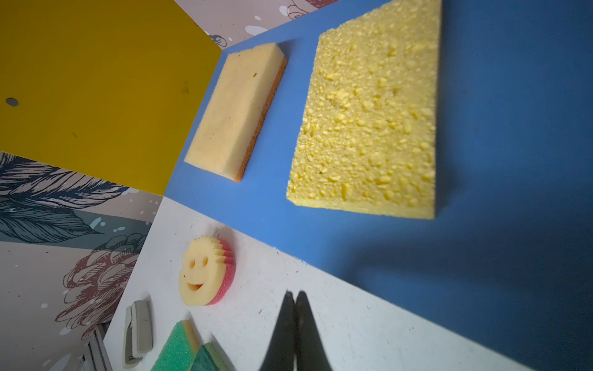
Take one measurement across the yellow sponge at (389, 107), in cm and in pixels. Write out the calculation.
True span ≈ 7.3 cm
Edge pixels: (305, 105), (435, 109)
Span in the image = √((435 − 305)² + (109 − 105)²) = 130 px
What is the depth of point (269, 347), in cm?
6.5
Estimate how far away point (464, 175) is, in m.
0.093
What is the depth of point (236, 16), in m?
0.443
